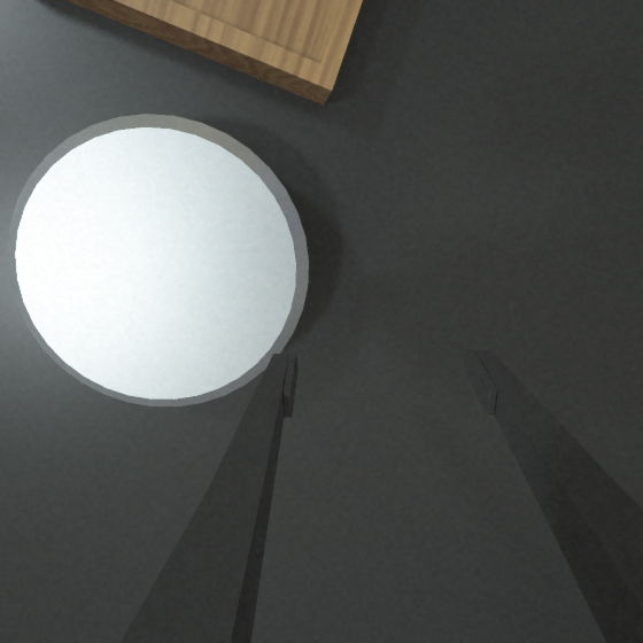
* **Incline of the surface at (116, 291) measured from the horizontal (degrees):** 0
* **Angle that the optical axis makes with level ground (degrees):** 76
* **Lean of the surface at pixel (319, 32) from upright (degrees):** 90
